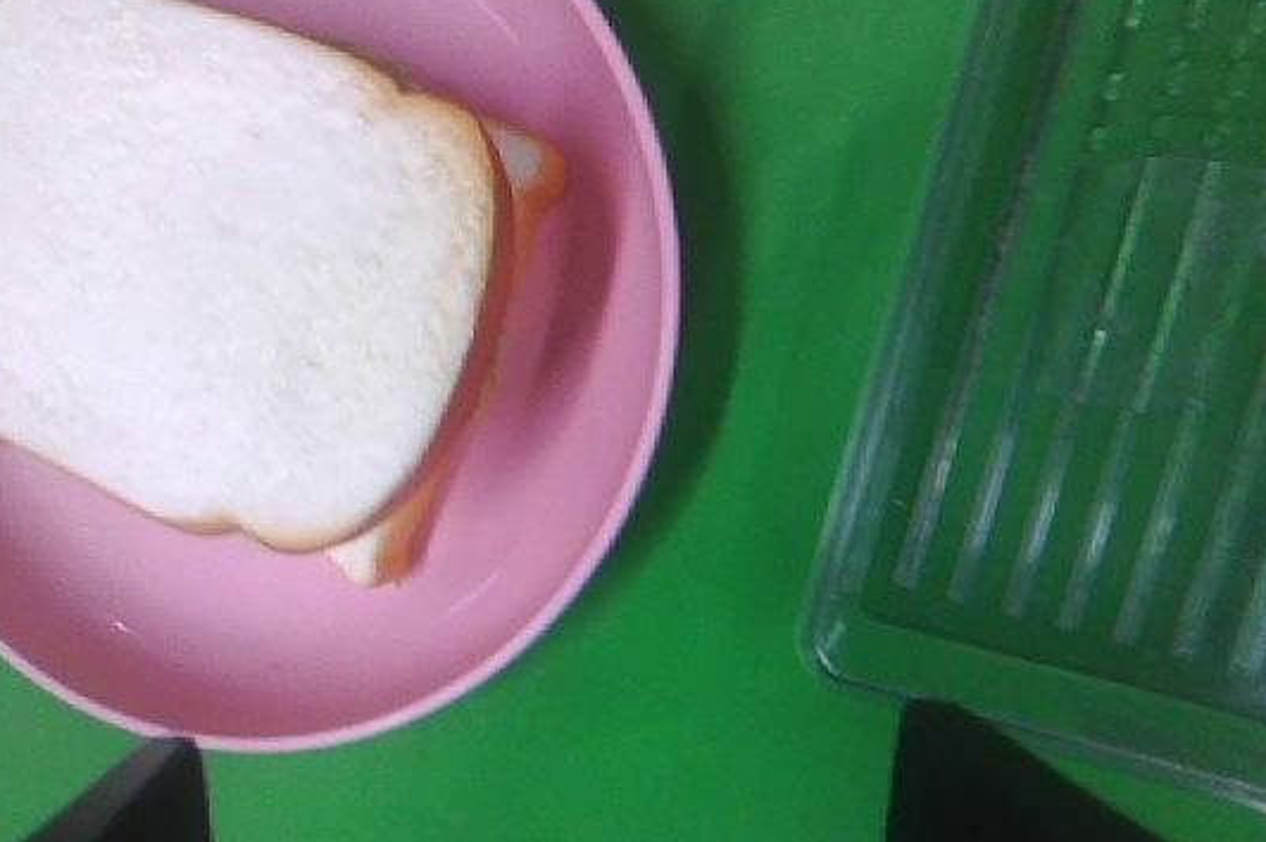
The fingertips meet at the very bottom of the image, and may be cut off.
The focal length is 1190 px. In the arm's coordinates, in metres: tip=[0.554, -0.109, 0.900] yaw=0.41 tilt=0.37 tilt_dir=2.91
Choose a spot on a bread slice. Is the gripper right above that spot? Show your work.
Bread slice: at (201, 272)
Where the gripper would land: (718, 541)
Gap right in the picture: about -0.101 m
Gap up in the picture: about 0.058 m
Picture right, in the arm's axes = (cos(yaw), sin(yaw)) = (cos(0.41), sin(0.41)) = (0.917, 0.399)
Picture up, in the arm's axes = (-sin(yaw), cos(yaw)) = (-0.399, 0.917)
Move = gap right * picture right + gap up * picture up = -0.101 * (0.917, 0.399) + 0.058 * (-0.399, 0.917) = (-0.116, 0.013) m
New position = tip + move = (0.554, -0.109) + (-0.116, 0.013) = (0.438, -0.096) m
Distance to move = sqrt((-0.116)^2 + 0.013^2) = 0.117 m
Lined up (within 0.02 m)? 0.117 >= 0.02, so no
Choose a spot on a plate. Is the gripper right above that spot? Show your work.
Plate: at (222, 641)
Where the gripper would land: (718, 541)
Gap right in the picture: about -0.121 m
Gap up in the picture: about -0.030 m
Picture right, in the arm's axes = (cos(yaw), sin(yaw)) = (cos(0.41), sin(0.41)) = (0.917, 0.399)
Picture up, in the arm's axes = (-sin(yaw), cos(yaw)) = (-0.399, 0.917)
Move = gap right * picture right + gap up * picture up = -0.121 * (0.917, 0.399) + (-0.030) * (-0.399, 0.917) = (-0.099, -0.076) m
New position = tip + move = (0.554, -0.109) + (-0.099, -0.076) = (0.455, -0.185) m
Distance to move = sqrt((-0.099)^2 + (-0.076)^2) = 0.125 m
Lined up (within 0.02 m)? 0.125 >= 0.02, so no
